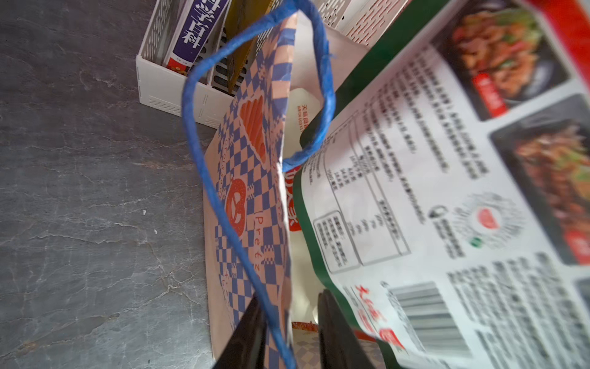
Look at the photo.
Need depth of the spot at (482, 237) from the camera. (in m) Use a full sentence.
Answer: The camera is separated from the spot at (482, 237) by 0.076 metres.
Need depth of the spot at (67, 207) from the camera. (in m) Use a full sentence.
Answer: The camera is separated from the spot at (67, 207) by 0.244 metres.
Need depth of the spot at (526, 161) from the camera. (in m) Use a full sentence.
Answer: The camera is separated from the spot at (526, 161) by 0.068 metres.
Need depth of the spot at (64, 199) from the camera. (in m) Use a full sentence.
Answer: The camera is separated from the spot at (64, 199) by 0.244 metres.
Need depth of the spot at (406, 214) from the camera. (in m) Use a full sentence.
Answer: The camera is separated from the spot at (406, 214) by 0.090 metres.
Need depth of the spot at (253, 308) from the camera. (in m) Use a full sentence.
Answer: The camera is separated from the spot at (253, 308) by 0.078 metres.
